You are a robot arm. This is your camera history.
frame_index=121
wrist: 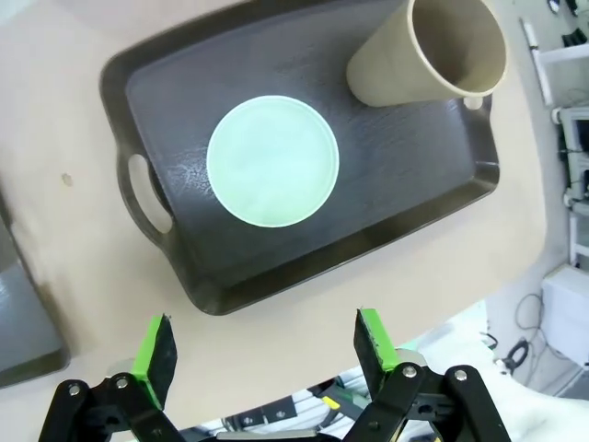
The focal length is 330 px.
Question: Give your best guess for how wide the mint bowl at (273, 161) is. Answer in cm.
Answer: 11.4 centimeters

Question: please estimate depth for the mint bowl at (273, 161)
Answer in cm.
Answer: 28.8 centimeters

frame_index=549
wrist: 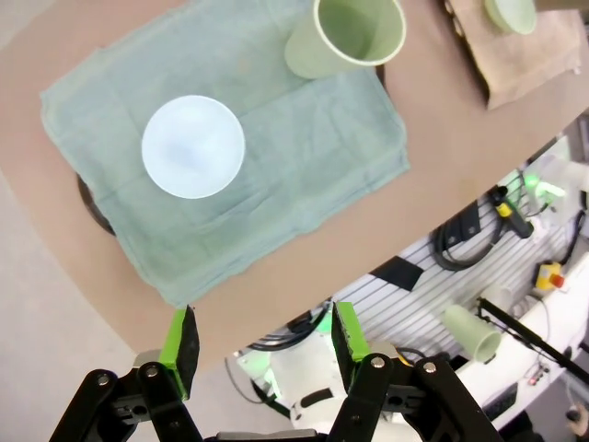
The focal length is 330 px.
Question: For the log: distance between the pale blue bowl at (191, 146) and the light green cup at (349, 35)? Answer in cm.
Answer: 21.9 centimeters

